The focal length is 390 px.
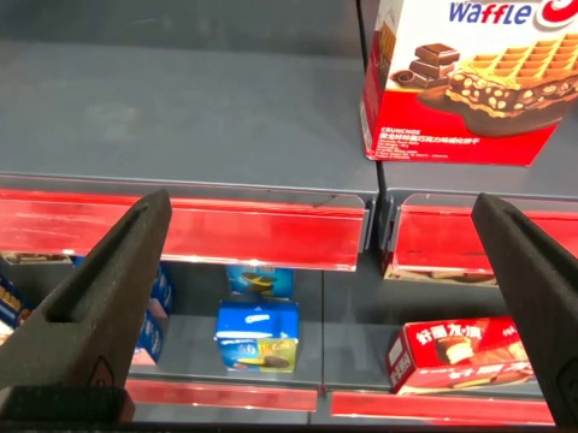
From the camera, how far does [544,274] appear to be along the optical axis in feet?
0.287

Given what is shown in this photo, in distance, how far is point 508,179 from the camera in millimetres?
225

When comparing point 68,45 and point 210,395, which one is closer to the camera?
point 68,45

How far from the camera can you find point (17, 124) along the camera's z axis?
0.254 m

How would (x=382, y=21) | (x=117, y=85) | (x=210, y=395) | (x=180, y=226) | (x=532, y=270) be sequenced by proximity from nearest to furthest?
(x=532, y=270), (x=382, y=21), (x=180, y=226), (x=117, y=85), (x=210, y=395)

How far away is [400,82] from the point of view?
7.51 inches

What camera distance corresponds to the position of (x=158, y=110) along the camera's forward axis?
0.263m

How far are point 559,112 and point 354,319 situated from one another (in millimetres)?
451

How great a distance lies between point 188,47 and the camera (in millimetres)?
309

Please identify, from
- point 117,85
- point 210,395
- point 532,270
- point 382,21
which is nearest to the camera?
point 532,270

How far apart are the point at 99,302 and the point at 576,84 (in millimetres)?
223

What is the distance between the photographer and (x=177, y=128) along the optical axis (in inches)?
9.95

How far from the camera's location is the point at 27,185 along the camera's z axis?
0.228 m

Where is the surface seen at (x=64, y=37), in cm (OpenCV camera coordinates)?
(-18.0, -14.4, 31.5)

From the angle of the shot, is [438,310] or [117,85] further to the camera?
[438,310]

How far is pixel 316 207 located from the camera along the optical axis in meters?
0.218

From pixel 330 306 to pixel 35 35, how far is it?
48.7 cm

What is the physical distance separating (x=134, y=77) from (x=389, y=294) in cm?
48.3

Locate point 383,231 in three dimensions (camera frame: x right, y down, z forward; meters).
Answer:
(0.054, 0.008, 0.223)

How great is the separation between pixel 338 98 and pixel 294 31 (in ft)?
0.307

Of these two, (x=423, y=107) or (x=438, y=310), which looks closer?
(x=423, y=107)

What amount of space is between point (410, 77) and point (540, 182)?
10.7 centimetres

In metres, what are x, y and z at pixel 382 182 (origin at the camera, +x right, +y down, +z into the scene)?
(0.054, -0.020, 0.224)
